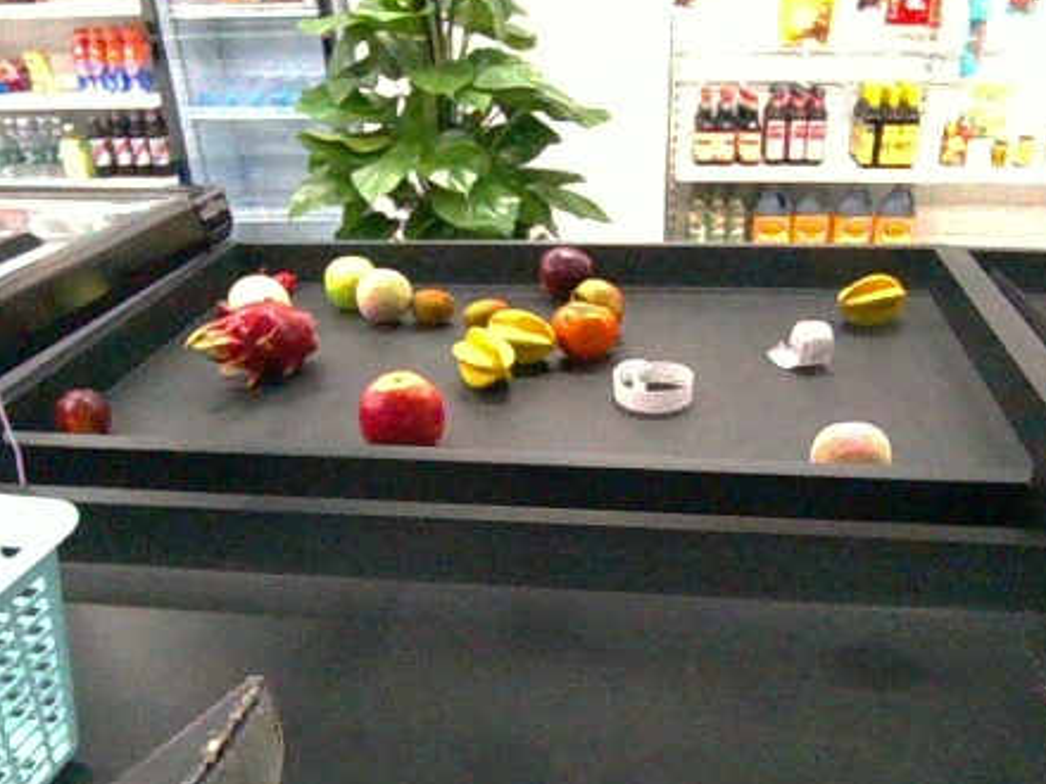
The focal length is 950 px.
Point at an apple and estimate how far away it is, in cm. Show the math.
Pixel: (402, 412)
Edge pixels: (360, 408), (443, 408)
Span in pixels = 443 − 360 = 83 px
Actual span ≈ 9.0 cm
Depth = focal length × actual span / span in pixels = 950 × 9.0 / 83 = 103.0 cm
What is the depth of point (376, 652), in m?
0.774
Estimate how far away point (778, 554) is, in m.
0.803
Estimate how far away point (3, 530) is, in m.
0.603
